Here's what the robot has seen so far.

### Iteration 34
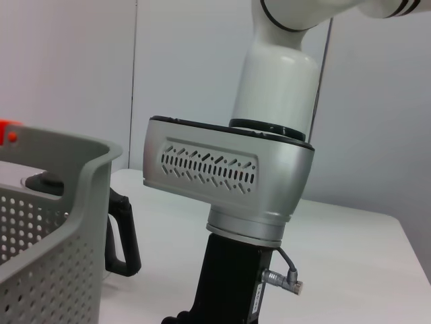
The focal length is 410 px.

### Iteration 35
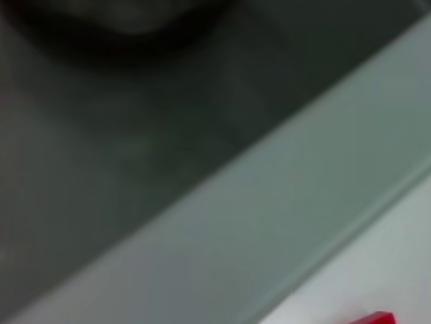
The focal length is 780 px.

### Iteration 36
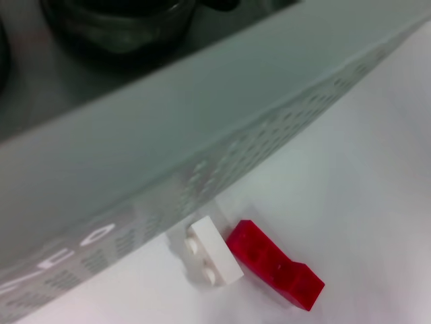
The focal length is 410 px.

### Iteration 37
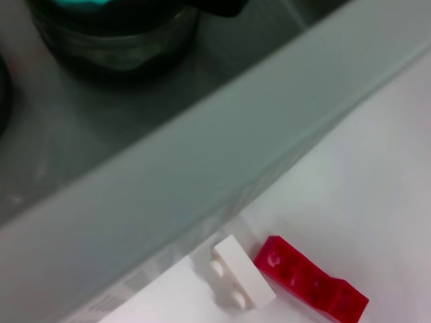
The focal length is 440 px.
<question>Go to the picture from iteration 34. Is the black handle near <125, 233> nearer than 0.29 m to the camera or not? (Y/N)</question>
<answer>N.</answer>
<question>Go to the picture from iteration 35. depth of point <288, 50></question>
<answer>Around 0.249 m.</answer>

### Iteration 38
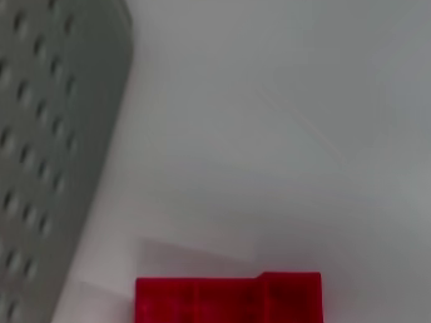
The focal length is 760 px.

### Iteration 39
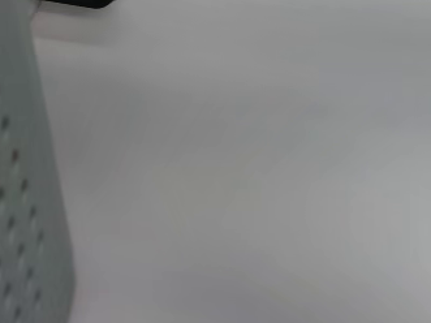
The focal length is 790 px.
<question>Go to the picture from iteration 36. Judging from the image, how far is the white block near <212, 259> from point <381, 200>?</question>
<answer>Around 0.101 m.</answer>
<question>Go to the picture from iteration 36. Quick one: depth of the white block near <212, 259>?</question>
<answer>Around 0.180 m.</answer>
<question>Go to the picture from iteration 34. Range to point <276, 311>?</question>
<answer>Around 0.467 m.</answer>
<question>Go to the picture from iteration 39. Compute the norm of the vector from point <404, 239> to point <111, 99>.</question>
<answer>Around 0.114 m.</answer>
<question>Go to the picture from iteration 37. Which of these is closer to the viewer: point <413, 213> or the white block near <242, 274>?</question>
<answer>The white block near <242, 274>.</answer>
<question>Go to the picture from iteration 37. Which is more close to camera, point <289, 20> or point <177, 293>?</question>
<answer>Point <177, 293>.</answer>
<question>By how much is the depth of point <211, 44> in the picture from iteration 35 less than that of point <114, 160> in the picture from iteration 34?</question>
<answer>0.636 m.</answer>
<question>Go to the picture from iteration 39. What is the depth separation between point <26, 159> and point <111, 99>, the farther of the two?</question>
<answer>Around 0.123 m.</answer>
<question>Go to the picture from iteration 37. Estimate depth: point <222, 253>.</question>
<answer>Around 0.182 m.</answer>
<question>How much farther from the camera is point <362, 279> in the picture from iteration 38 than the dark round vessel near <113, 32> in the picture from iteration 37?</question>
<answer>0.037 m.</answer>
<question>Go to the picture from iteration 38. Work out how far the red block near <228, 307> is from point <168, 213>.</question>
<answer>Around 0.033 m.</answer>
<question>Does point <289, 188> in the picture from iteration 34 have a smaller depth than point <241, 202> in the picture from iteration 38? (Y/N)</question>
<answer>N.</answer>
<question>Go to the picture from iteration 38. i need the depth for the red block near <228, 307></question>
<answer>Around 0.197 m.</answer>
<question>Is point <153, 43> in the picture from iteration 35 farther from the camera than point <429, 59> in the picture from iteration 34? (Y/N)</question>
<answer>N.</answer>
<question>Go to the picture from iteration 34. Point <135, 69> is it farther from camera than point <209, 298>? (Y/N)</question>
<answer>Y.</answer>
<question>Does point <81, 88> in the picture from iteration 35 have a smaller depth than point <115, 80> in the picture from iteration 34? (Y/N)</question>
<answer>Y.</answer>
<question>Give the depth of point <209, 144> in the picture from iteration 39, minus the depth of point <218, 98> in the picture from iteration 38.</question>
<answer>0.055 m.</answer>
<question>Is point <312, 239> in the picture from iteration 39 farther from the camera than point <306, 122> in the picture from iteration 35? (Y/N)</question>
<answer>Y.</answer>
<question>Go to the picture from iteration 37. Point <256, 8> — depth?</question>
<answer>Around 0.235 m.</answer>
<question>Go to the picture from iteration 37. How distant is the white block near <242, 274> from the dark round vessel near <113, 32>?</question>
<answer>Around 0.107 m.</answer>
